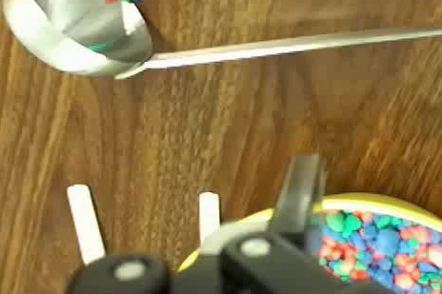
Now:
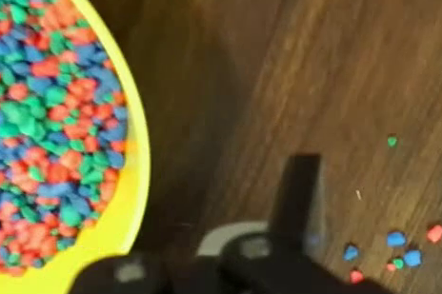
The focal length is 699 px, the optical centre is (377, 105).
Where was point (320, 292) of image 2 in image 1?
on the gripper
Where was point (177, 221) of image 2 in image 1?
out of view
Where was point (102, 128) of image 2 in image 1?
out of view
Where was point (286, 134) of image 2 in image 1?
out of view
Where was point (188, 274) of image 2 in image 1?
on the gripper
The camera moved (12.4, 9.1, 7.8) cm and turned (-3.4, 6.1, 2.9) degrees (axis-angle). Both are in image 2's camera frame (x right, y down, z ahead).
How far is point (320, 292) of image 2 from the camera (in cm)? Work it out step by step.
Same point in image 1: it moves with the camera, so can't triangulate
Depth ≈ 9.7 cm
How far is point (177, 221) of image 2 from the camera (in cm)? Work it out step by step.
Same point in image 1: out of view, so can't triangulate
Depth ≈ 31.7 cm
